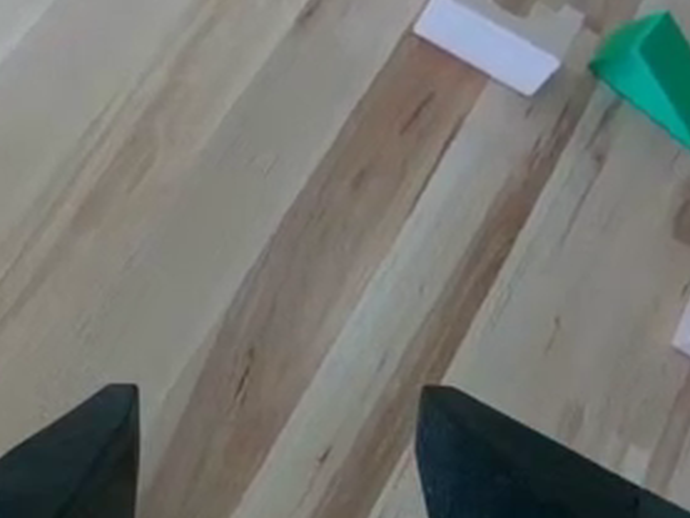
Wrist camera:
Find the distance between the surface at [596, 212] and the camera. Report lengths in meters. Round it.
around 0.37m

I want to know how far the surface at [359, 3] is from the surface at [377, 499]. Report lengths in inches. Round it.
around 9in

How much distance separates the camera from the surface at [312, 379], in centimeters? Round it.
around 32cm

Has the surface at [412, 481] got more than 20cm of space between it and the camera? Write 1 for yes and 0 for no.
1

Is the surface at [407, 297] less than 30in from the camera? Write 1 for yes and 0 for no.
1

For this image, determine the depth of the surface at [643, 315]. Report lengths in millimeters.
around 362mm

